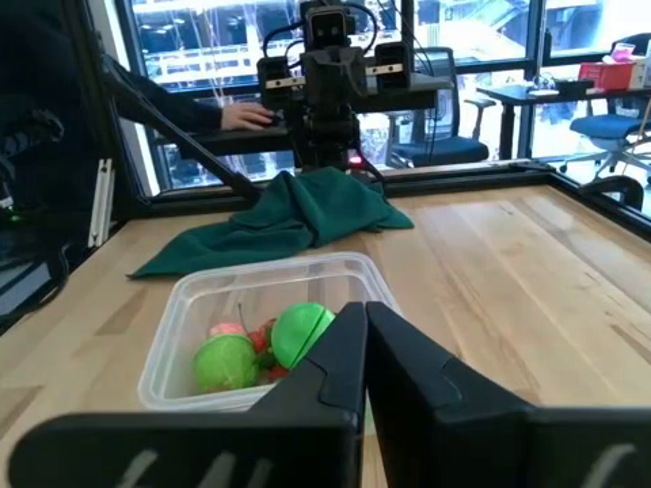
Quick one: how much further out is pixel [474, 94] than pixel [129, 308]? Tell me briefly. My estimate is 264.8 centimeters.
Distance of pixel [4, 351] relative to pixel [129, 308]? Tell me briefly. It comes to 11.6 centimeters.
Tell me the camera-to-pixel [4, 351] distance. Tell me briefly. 41.7 centimeters, roughly.
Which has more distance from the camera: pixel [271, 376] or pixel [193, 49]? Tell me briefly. Looks like pixel [193, 49].
